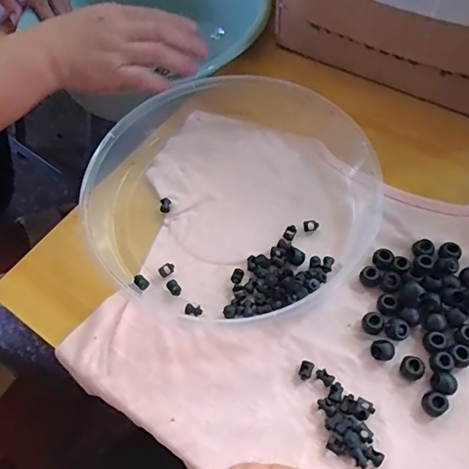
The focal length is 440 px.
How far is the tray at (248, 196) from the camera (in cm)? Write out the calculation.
Opposite edges: (79, 200), (383, 200)
Actual size ≈ 25.7 cm
Apparent size = 383 - 79 = 304 px
Depth = focal length · actual size / apparent size = 440 · 25.7 / 304 = 37.2 cm
